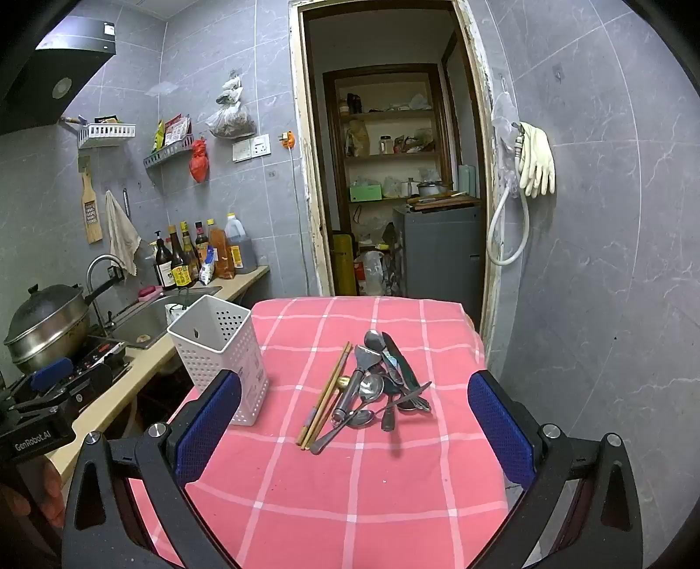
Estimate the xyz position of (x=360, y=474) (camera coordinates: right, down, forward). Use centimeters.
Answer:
(1.0, 20.9, 26.5)

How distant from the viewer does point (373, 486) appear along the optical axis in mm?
247

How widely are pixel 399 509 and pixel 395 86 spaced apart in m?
2.555

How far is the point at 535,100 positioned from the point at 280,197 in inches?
40.49

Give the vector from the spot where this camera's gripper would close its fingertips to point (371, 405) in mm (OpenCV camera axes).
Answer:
(28, 124, 242)

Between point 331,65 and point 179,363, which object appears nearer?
point 179,363

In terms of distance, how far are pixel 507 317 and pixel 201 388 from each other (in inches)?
45.43

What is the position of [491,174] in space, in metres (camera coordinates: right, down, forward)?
(0.539, -0.464, 0.863)

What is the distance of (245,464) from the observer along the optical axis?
28.0 cm

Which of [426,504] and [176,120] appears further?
[176,120]

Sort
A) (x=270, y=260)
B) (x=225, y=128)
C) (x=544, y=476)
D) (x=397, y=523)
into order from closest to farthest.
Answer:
(x=544, y=476) < (x=397, y=523) < (x=225, y=128) < (x=270, y=260)

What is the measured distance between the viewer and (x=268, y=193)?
0.990m

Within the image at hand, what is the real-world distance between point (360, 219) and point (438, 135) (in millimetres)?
998

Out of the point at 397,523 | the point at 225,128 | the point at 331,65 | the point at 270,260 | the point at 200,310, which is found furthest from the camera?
the point at 331,65

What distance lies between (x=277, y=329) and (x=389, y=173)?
6.449ft

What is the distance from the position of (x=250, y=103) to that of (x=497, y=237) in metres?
1.126

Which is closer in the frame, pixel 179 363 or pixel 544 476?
pixel 544 476

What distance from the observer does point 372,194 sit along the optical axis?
2.014m

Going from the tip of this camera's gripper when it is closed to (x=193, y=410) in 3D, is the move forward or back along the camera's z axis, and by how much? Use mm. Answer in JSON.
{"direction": "back", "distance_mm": 57}

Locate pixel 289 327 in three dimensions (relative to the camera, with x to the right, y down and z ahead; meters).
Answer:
(-0.133, 0.068, 0.570)

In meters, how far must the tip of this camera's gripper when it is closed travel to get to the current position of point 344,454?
0.232

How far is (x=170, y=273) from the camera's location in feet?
3.119

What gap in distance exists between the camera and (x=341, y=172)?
6.759ft

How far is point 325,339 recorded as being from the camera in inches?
20.68

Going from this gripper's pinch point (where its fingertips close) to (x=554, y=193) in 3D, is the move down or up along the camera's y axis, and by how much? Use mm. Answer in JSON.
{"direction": "up", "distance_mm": 354}

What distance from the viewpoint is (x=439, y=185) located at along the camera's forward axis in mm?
1508

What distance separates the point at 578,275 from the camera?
55.3cm
